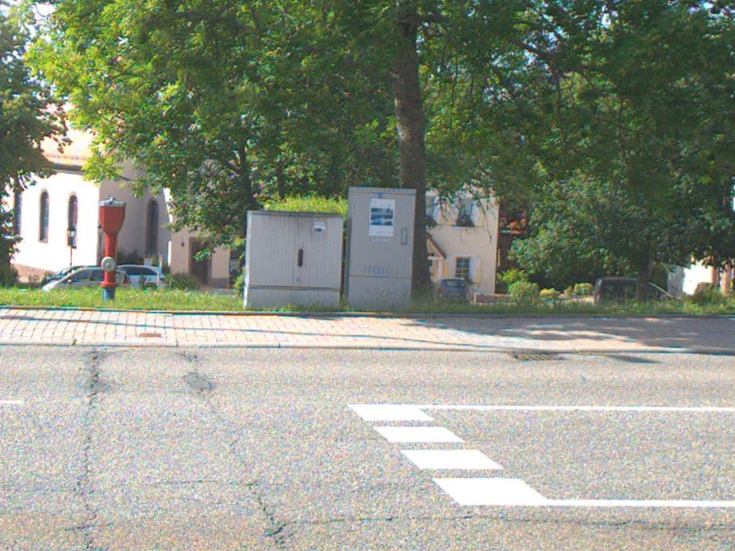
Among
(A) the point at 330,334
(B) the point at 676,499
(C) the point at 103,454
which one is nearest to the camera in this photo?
(B) the point at 676,499

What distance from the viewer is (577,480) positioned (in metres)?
7.81

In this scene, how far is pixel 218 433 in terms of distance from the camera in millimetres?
8780

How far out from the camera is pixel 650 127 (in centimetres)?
1930

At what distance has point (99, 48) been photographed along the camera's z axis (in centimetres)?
1940

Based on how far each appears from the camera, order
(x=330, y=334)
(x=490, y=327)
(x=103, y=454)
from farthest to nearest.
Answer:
(x=490, y=327) > (x=330, y=334) > (x=103, y=454)

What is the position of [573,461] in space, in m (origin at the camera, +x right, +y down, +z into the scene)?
(1.21, 1.05, 8.37)

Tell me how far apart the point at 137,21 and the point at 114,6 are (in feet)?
2.06

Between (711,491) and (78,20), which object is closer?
(711,491)

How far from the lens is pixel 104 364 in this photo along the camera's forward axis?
11733mm

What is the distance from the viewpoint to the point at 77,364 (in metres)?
11.7

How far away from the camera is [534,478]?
776 cm

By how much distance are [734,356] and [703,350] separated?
0.41 metres

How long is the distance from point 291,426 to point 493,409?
1694 millimetres

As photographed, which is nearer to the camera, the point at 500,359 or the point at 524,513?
the point at 524,513

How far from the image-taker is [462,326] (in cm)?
1523

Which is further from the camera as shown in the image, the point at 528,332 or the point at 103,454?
the point at 528,332

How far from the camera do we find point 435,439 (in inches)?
349

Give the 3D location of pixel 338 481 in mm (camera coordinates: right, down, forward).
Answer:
(-164, 1077, 7582)

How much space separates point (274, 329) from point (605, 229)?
37.6 metres

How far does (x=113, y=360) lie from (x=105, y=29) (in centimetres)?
618

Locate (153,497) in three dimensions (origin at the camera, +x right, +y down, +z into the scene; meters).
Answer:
(-1.11, 1.09, 7.01)

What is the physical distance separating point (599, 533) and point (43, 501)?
273cm
